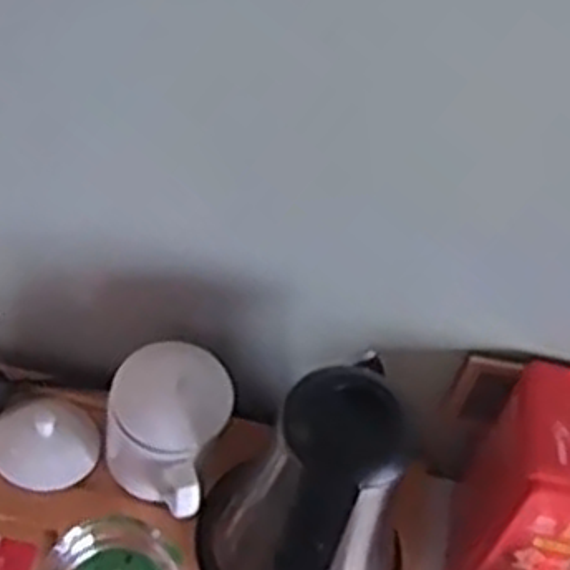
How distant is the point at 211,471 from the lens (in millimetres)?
857

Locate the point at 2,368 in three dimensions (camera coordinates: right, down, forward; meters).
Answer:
(-0.233, 0.069, 0.880)

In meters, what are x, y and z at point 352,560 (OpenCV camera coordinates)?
(0.045, 0.189, 0.762)

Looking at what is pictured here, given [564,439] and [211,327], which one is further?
[211,327]

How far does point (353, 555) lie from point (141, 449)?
0.167 m

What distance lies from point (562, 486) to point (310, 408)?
172 mm

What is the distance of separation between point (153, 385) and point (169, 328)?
0.062 meters

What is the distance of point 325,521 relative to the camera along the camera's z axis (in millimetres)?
669

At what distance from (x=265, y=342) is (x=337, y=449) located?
0.170 meters

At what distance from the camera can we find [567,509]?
74.2cm

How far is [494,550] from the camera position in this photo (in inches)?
30.90

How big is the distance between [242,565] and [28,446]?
0.191 m

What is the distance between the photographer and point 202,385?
0.793 metres

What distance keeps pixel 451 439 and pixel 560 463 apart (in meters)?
0.150

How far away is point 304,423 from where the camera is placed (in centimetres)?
69.6

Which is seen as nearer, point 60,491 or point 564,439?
point 564,439

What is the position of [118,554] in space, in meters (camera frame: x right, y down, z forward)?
(-0.127, 0.204, 0.823)

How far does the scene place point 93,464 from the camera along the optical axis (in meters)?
0.856

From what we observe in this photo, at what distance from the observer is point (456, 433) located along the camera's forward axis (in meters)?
0.868

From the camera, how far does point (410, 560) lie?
0.869 metres
